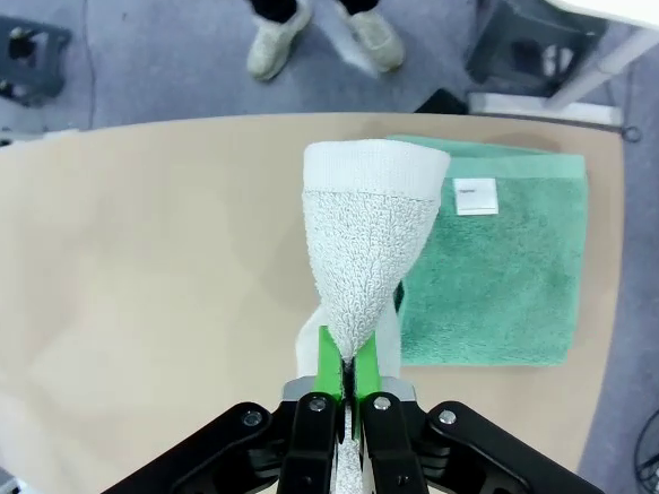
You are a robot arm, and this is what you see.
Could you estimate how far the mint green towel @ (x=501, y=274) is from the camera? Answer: It's roughly 30.3 cm from the lens.
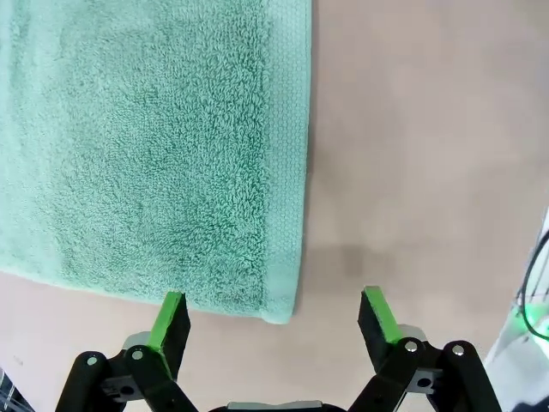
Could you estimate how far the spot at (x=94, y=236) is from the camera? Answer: It's roughly 16.6 cm from the lens.
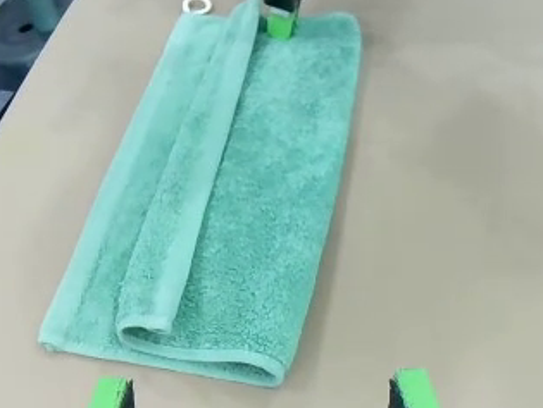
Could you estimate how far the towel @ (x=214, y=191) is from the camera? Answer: It's roughly 45.3 cm from the lens.
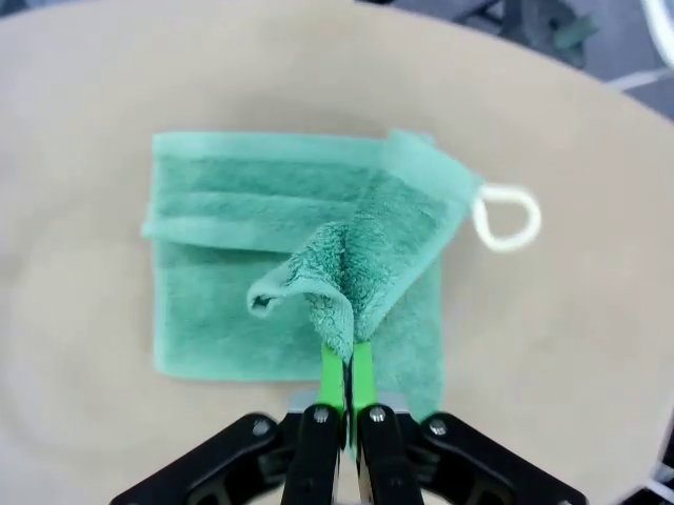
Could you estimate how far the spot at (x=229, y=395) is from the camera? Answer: It's roughly 26.0 cm from the lens.
